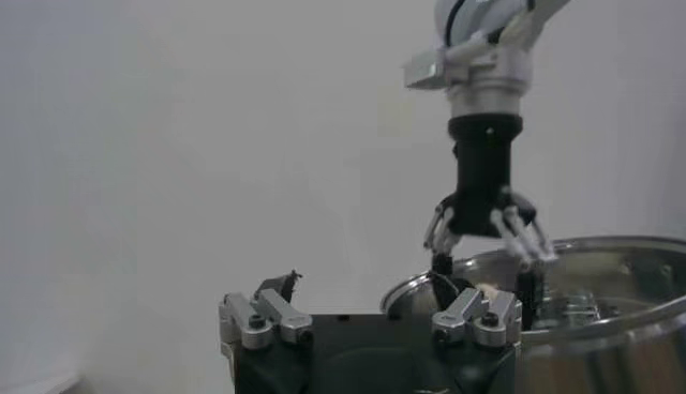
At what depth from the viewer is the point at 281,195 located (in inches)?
27.45

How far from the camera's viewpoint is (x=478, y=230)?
300 millimetres

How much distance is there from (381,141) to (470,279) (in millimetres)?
334

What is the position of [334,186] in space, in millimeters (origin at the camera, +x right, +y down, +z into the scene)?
(-19, -23, 700)

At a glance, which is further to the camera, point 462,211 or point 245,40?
point 245,40

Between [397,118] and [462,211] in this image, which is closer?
[462,211]

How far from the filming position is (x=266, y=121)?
696 millimetres

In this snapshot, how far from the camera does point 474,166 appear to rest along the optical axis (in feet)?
1.030

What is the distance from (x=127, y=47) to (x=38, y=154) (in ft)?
0.894

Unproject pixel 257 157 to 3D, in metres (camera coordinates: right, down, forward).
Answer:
(-0.171, -0.080, 0.696)

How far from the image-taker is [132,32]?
0.687m

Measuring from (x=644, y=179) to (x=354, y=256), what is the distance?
0.607m

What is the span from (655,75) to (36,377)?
1.374 m

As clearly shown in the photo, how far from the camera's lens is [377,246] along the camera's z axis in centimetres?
70.0

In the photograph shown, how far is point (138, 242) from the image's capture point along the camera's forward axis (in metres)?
0.690

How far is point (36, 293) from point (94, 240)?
0.506 ft

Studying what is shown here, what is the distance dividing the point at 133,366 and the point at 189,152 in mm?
437

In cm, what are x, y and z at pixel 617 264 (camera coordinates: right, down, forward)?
(31.0, 7.5, 39.6)

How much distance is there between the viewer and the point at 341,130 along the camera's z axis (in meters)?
0.701

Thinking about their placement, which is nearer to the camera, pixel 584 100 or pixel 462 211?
pixel 462 211

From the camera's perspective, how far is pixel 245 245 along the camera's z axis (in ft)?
2.281
